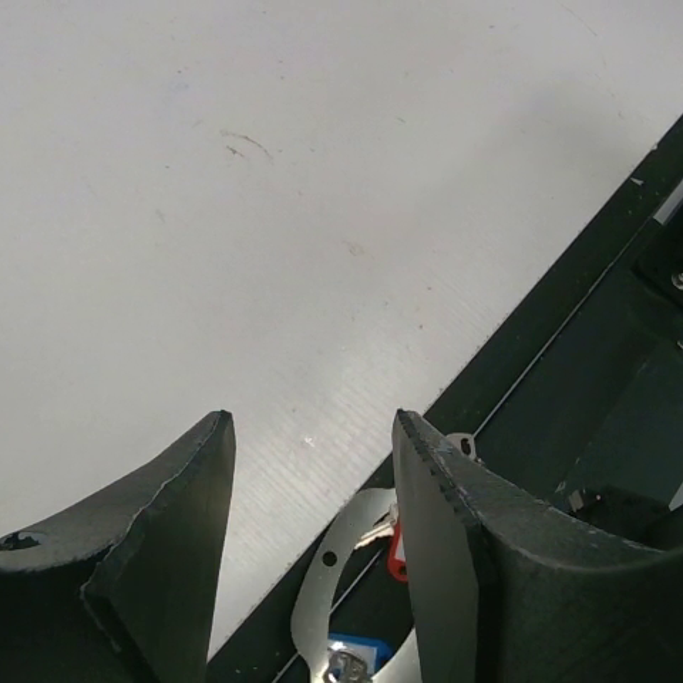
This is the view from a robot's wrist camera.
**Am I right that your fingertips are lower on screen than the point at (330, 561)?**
No.

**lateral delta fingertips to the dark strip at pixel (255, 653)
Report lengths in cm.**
Left by 3.7 centimetres.

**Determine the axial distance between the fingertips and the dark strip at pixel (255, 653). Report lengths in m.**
About 0.007 metres.

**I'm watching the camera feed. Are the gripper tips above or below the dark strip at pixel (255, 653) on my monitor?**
Above.

